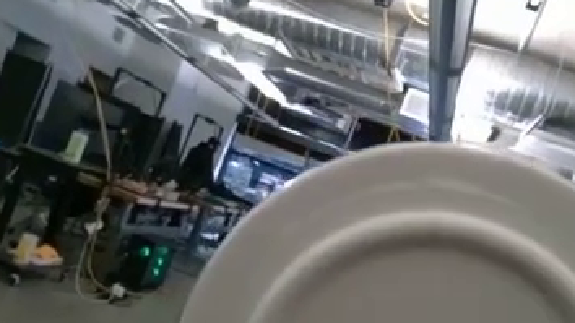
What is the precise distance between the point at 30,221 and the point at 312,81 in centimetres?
262.3

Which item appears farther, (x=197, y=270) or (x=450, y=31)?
(x=197, y=270)

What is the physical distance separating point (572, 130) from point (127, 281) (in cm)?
385.0

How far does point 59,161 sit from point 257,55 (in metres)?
1.943

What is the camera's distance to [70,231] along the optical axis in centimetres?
452.4

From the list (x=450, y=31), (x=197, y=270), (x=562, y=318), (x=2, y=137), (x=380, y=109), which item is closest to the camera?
(x=562, y=318)

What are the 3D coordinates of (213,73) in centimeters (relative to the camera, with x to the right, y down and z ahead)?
(-69.3, -83.7, 529.3)

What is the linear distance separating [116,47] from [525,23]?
3.700 metres

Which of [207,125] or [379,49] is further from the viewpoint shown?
[207,125]

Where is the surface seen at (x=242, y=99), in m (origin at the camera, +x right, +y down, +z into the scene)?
(-0.418, -0.594, 5.305)

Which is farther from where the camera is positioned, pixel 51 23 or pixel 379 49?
pixel 51 23

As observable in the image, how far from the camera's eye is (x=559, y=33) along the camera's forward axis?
327.0 cm

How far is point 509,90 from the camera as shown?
3.667 m

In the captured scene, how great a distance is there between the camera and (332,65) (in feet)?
15.316

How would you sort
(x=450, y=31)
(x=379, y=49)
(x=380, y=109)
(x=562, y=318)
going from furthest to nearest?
(x=380, y=109)
(x=379, y=49)
(x=450, y=31)
(x=562, y=318)

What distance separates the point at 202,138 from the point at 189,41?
92.0 cm

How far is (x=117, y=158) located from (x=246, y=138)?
1197mm

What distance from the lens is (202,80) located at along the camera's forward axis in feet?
17.390

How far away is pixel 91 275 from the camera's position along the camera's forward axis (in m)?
4.428

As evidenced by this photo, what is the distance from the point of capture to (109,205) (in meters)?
4.606

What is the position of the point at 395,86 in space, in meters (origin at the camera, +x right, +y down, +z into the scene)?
(0.945, -0.647, 4.558)

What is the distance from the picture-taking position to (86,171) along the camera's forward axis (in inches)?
167.58

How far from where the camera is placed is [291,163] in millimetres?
5304
